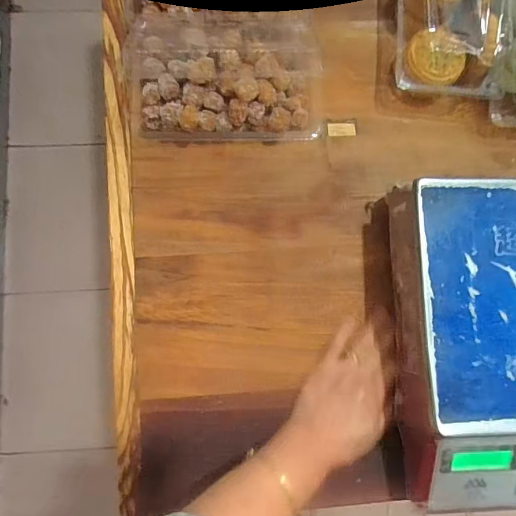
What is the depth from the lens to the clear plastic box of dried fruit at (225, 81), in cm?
47.3
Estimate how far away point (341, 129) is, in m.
0.499
